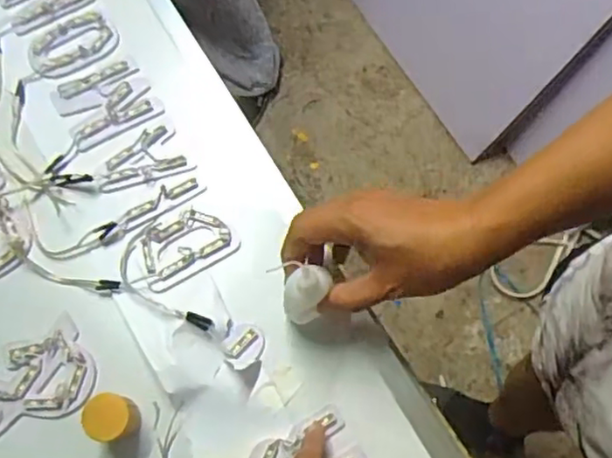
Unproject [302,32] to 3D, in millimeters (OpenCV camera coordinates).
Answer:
(-7, -454, 1491)

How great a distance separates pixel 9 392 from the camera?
49.7 cm

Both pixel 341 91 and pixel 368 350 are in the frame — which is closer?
pixel 368 350

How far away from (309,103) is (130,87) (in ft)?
2.83

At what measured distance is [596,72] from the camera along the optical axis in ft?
4.06

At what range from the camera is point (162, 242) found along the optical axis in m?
0.54

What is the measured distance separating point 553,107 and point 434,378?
1.954 feet

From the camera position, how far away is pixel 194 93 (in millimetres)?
581

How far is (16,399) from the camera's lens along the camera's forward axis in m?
0.49

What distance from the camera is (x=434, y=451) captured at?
1.641 feet

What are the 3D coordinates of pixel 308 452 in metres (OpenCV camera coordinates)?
(0.002, 0.156, 0.448)

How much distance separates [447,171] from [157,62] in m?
0.90

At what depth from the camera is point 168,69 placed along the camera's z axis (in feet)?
1.94

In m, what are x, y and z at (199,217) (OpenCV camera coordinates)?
(-0.090, -0.010, 0.543)

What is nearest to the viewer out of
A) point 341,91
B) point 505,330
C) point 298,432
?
point 298,432

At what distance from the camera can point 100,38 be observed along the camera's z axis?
60.1 centimetres

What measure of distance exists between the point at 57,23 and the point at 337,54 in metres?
0.94

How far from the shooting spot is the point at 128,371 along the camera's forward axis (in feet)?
1.64

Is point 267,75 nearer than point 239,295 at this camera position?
No

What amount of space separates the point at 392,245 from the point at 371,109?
1.02 m

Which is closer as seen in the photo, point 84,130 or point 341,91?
point 84,130

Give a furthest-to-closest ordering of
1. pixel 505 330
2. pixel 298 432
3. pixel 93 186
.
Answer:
pixel 505 330, pixel 93 186, pixel 298 432

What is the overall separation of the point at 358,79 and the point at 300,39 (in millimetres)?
176
